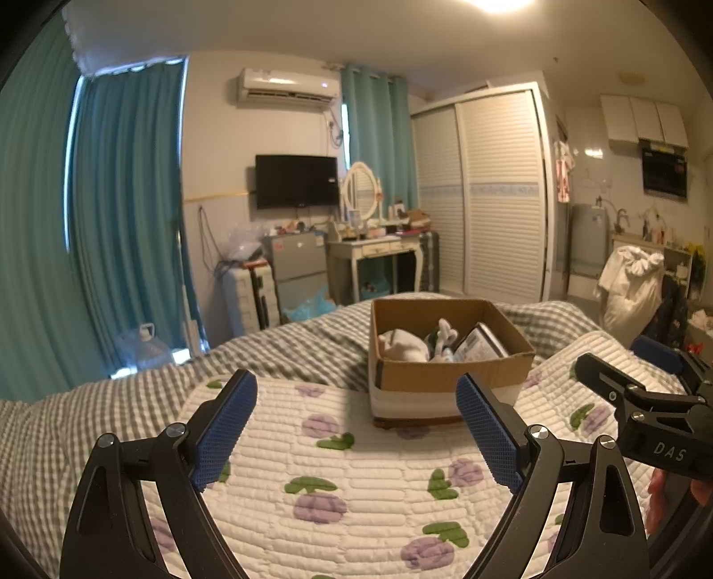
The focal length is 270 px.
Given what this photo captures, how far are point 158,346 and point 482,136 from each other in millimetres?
2887

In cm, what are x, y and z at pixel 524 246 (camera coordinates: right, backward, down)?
(142.2, -194.3, -44.9)

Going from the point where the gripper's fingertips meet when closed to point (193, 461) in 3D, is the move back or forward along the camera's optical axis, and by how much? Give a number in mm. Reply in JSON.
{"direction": "back", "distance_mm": 71}

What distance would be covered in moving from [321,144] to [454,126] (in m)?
1.288

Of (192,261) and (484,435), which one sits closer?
(484,435)

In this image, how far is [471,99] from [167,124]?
100.48 inches

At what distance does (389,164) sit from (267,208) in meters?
1.298

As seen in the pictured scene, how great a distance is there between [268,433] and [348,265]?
1.871m

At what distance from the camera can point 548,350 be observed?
408 millimetres

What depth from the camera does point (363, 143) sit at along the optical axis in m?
2.277

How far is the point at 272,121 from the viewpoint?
1807 millimetres

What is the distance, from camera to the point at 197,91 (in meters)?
1.396

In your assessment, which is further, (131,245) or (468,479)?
(131,245)

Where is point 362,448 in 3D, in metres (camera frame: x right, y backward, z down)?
(0.011, -0.294, 0.177)

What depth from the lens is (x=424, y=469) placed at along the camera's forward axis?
26.3 centimetres

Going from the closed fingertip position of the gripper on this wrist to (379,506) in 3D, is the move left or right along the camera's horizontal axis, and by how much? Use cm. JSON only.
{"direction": "right", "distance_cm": 2.5}

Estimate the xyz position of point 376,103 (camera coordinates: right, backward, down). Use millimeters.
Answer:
(224, -2239, -1960)

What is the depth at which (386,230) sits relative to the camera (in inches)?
93.36

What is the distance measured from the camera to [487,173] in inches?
79.73

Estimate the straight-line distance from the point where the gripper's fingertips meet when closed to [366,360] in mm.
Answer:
361

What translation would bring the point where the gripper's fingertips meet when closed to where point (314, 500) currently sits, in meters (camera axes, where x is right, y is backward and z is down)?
(-0.038, -0.086, 0.162)

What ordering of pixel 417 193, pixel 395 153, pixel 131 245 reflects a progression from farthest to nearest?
pixel 417 193
pixel 395 153
pixel 131 245

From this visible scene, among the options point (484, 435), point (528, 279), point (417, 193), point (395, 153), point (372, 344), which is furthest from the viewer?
point (417, 193)

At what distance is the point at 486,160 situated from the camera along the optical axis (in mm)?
1983

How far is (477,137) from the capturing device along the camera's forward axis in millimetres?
1969

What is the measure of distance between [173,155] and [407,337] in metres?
2.115

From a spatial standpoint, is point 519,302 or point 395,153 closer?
point 519,302
